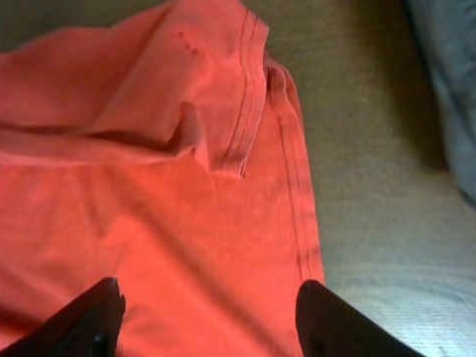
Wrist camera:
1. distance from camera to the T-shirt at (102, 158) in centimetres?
24 cm.
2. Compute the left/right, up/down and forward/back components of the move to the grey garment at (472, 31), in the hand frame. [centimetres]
12 cm right; 7 cm up; 8 cm forward.
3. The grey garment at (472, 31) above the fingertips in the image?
Yes.
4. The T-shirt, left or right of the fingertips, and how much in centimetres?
8 cm left.
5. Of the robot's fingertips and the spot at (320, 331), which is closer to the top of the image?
The robot's fingertips.
